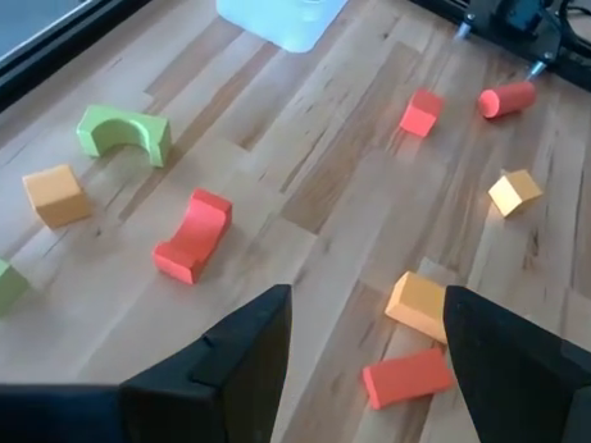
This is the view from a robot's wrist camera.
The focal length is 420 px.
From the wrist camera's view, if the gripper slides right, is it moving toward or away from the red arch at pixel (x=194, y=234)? Away from
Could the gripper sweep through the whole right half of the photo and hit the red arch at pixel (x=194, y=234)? No
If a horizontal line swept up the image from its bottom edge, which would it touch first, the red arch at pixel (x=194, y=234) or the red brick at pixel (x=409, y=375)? The red brick
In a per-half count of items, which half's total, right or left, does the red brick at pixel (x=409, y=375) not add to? Left
